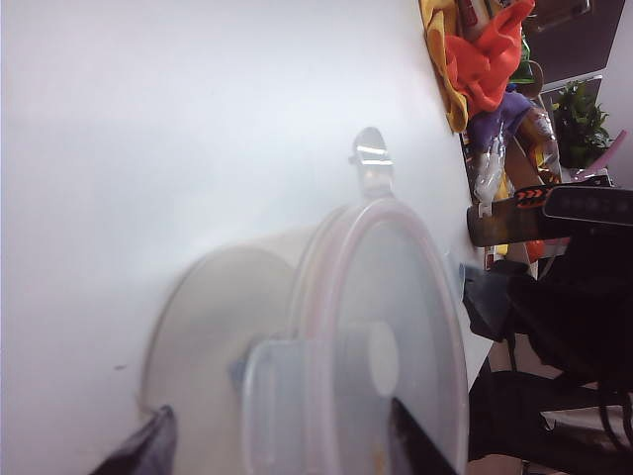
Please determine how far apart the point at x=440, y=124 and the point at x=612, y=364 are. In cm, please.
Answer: Looks like 45.9 cm.
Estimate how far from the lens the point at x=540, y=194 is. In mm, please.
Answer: It's 655 mm away.
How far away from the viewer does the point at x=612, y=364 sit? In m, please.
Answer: Somewhere near 0.260 m.
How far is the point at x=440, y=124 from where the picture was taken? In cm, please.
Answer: Its depth is about 65.2 cm.
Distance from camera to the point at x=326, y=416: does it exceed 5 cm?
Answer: Yes
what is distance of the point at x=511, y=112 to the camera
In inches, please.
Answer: The camera is 31.6 in from the point at x=511, y=112.
